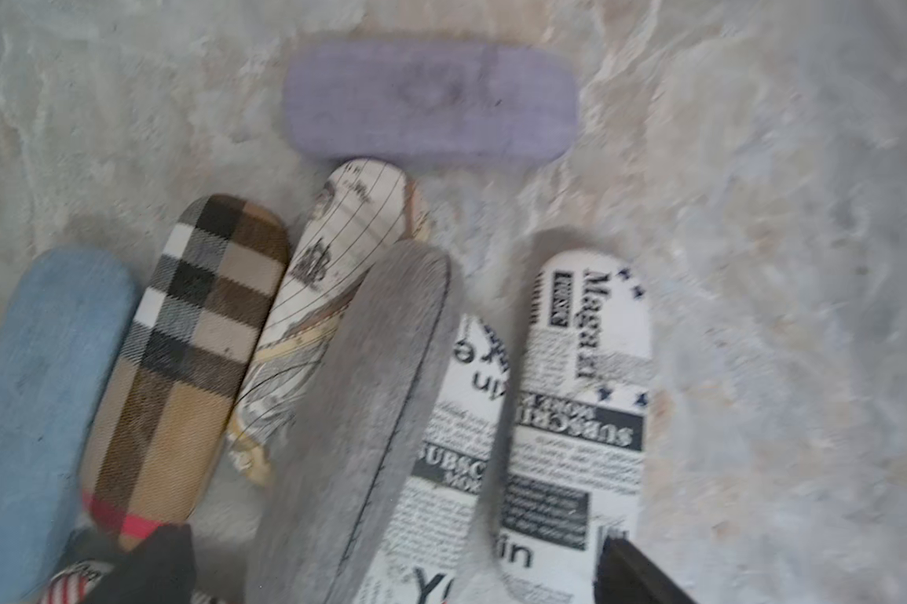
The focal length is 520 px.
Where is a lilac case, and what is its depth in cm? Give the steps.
Position in the image: (393, 99)
Edges: (283, 95), (577, 106)
Size in pixels = √((577 − 283)² + (106 − 95)²) = 294 px
Physical size ≈ 15.9 cm
Depth = focal length × physical size ÷ size in pixels = 520 × 15.9 ÷ 294 = 28.1 cm
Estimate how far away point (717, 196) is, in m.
0.305
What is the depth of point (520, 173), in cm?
30.6
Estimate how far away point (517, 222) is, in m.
0.301
